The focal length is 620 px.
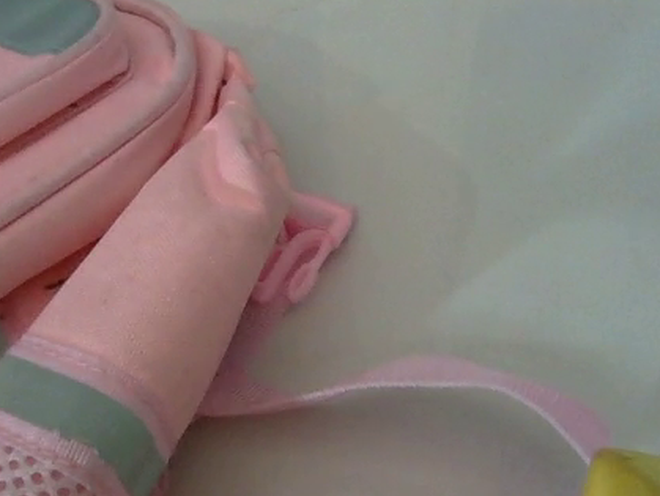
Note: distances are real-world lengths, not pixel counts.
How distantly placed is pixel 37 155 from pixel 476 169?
13.7 cm

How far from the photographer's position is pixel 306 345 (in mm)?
178

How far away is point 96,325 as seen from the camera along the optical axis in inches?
4.75

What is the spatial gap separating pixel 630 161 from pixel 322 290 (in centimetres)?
10.9

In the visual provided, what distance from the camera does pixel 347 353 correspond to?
17.6 cm

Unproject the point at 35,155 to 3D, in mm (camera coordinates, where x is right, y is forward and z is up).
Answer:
(-73, 148, 23)

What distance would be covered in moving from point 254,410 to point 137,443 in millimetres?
49

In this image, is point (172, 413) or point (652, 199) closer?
point (172, 413)

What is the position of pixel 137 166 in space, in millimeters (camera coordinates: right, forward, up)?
(-49, 155, 21)

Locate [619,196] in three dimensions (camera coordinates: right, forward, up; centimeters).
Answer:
(8.9, 20.1, 1.6)

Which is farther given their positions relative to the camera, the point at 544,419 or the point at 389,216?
the point at 389,216

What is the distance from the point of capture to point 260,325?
18.1 centimetres

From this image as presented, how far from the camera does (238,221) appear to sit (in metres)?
0.139

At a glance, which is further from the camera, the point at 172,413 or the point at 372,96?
the point at 372,96

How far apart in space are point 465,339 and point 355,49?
135 mm

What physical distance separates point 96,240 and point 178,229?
1.28 inches

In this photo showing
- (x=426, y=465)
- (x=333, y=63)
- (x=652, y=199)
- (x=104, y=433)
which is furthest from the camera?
(x=333, y=63)

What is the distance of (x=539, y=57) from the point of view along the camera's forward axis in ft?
0.795

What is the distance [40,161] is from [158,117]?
0.032m

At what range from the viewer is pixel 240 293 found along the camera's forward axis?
139 millimetres

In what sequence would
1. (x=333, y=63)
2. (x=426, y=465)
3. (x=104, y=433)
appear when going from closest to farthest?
1. (x=104, y=433)
2. (x=426, y=465)
3. (x=333, y=63)

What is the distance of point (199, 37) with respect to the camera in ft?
0.625

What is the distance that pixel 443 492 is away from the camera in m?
0.152
